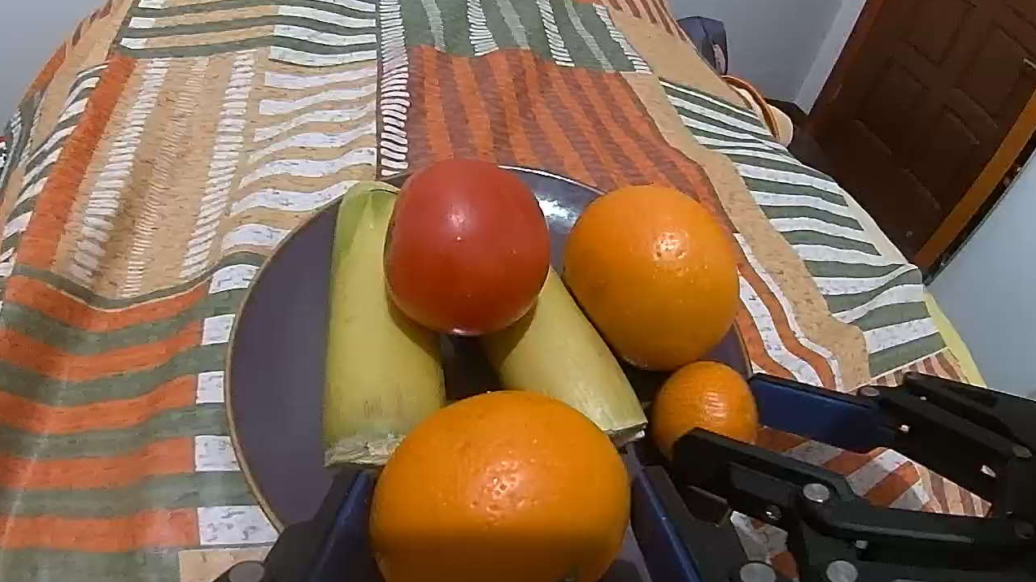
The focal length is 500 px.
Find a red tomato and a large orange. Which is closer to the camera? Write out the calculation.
Red tomato: pixel (469, 247), depth ≈ 12.7 cm
Large orange: pixel (652, 275), depth ≈ 14.9 cm
Depths: 12.7 < 14.9
Closer: red tomato
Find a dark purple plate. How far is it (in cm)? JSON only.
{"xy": [278, 310], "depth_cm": 16.9}
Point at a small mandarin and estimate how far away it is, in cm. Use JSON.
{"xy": [705, 406], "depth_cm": 14.7}
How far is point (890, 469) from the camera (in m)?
0.182
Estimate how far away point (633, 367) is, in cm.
17.6
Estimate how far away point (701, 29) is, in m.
1.112
